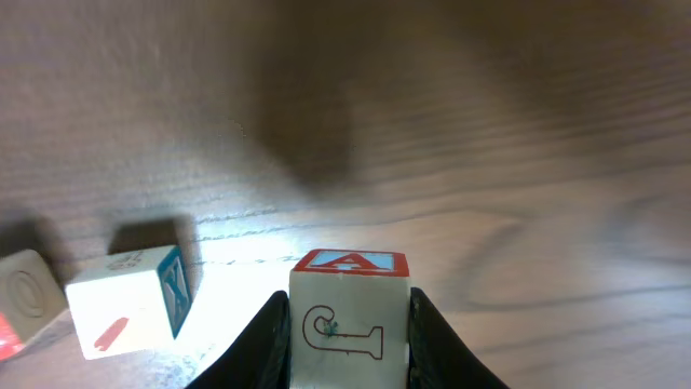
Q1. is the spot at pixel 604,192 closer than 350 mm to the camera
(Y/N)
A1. Y.

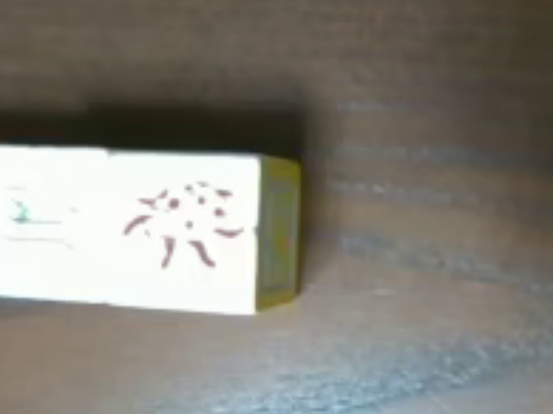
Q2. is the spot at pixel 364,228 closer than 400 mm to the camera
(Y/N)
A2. Y.

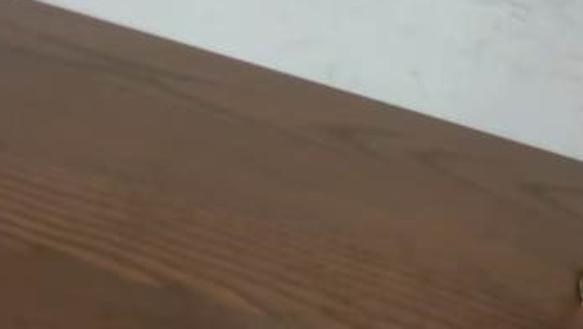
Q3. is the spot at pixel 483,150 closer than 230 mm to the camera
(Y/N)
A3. N.

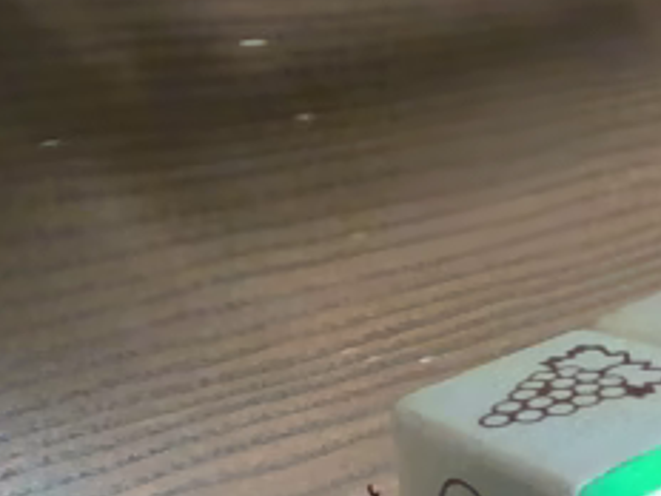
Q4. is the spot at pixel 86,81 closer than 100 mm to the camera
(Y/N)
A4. N.

